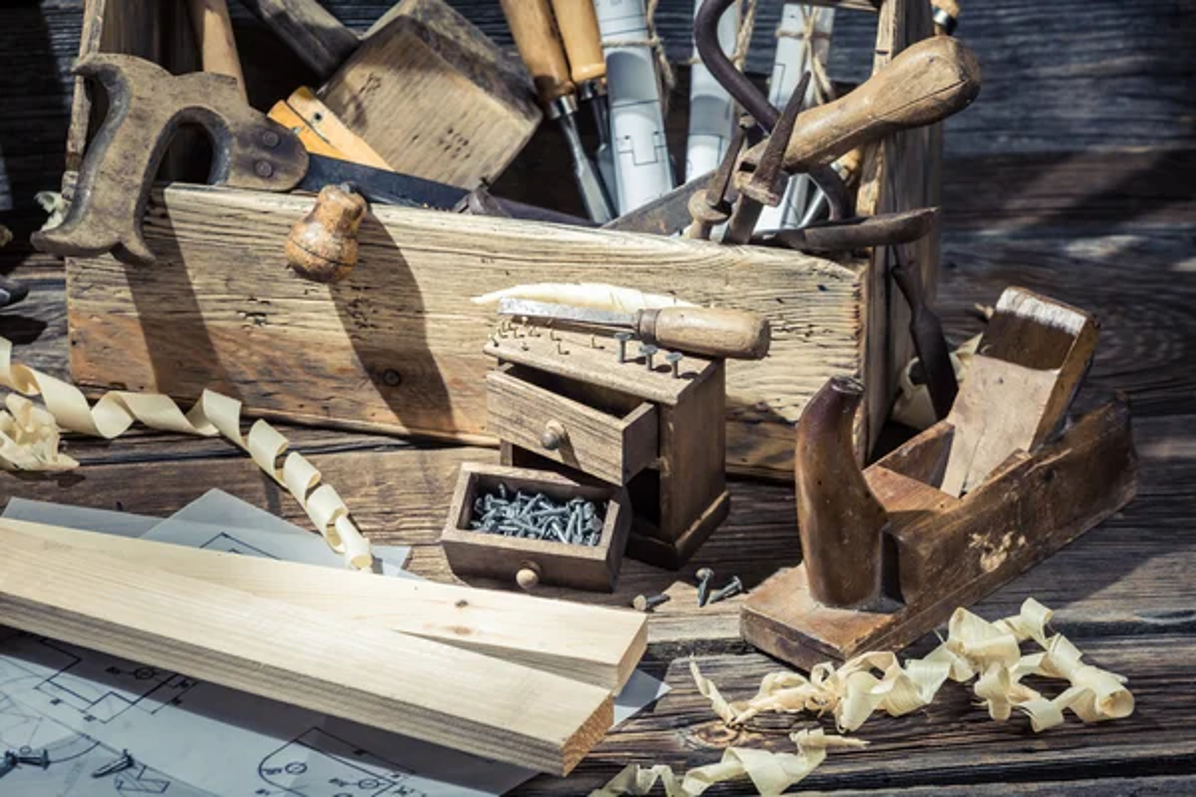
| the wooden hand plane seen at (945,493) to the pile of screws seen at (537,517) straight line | 0.20 meters |
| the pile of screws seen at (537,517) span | 0.06 meters |
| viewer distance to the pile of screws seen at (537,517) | 1.25 meters |
